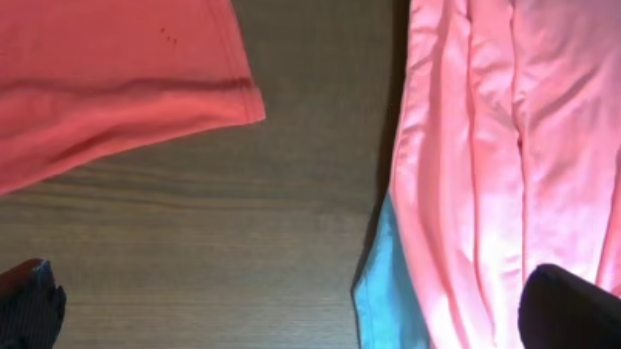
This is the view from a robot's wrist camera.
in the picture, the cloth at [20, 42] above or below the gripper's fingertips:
Above
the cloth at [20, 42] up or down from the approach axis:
Down
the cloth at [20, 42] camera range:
15.0 inches
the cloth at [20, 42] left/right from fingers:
Left: 8.2 inches
